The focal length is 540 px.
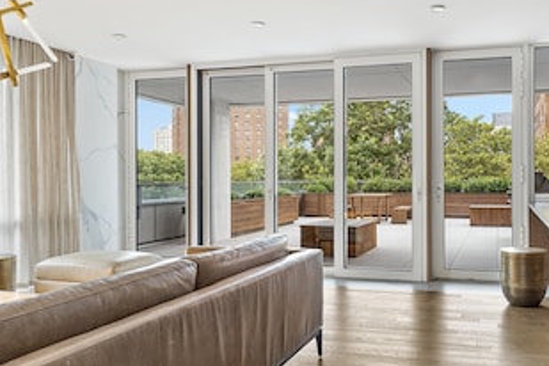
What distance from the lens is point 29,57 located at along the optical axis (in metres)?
5.93

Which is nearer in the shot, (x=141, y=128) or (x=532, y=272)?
(x=532, y=272)

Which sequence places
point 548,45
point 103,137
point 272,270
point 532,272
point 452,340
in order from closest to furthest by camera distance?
1. point 272,270
2. point 452,340
3. point 532,272
4. point 548,45
5. point 103,137

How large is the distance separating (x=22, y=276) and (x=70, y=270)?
73.5 inches

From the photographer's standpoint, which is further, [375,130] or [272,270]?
[375,130]

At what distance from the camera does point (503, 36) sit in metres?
5.00

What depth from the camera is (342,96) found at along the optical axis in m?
5.95

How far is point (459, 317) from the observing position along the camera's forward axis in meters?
4.11

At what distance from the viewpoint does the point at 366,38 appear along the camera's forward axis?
5.26m

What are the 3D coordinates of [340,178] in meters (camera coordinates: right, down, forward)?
(0.77, -0.05, 6.03)

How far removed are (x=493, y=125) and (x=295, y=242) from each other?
2.60 m

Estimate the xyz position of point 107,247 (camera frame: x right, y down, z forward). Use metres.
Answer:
(-2.03, 0.81, 7.01)

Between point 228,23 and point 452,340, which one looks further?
point 228,23

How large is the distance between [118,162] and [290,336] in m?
4.94

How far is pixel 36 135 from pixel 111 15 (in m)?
1.76

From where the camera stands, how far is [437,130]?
5.70 m

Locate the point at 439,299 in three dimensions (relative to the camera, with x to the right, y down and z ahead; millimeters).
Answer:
(1514, 1059, 4731)

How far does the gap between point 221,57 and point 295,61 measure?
0.87 m

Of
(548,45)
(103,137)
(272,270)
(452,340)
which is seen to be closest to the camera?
(272,270)

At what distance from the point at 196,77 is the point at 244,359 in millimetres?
4881

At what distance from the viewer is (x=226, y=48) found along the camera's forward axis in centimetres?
591

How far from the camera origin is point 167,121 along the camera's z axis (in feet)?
23.5

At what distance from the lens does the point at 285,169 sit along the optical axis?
6385mm
